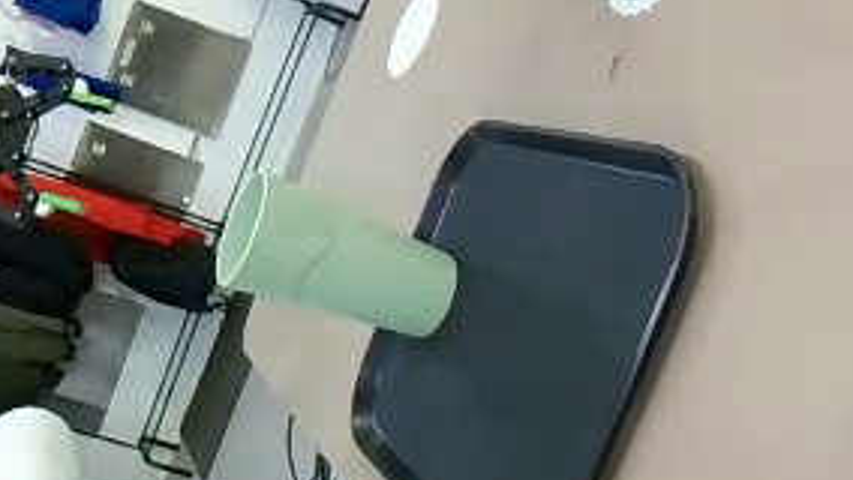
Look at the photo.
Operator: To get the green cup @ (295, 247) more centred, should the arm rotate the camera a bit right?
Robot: No
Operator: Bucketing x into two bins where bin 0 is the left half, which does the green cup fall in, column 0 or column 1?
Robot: Column 0
